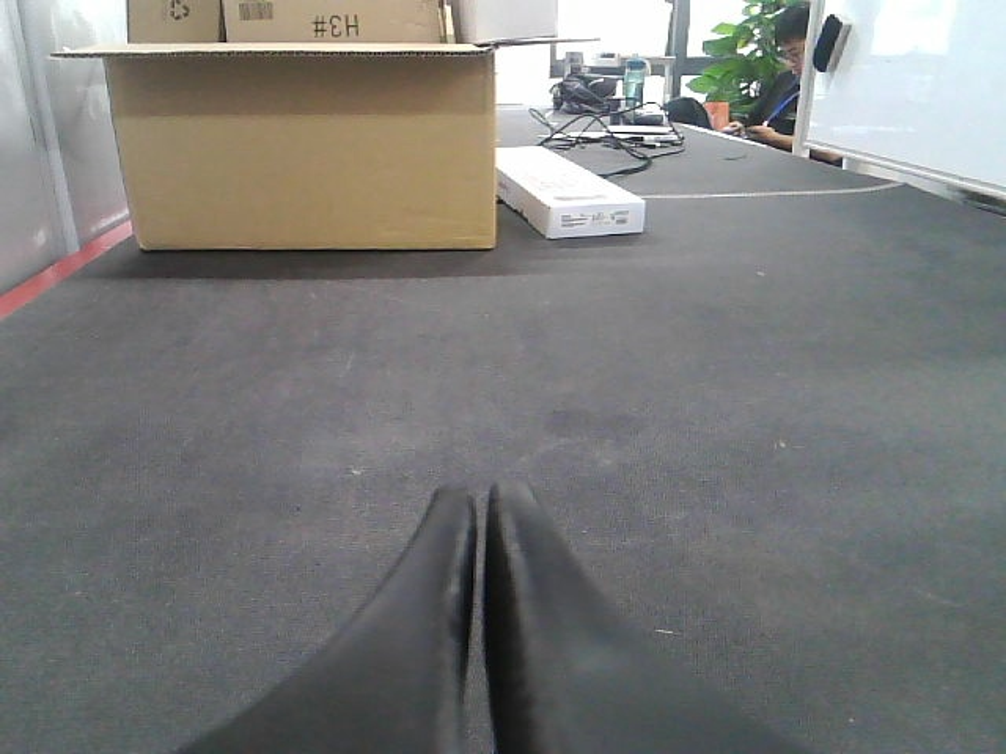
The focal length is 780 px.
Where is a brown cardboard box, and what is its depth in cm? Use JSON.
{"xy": [308, 145], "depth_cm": 92.2}
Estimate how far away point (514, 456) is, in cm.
49.9
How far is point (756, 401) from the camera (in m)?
0.572
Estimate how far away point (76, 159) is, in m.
1.056
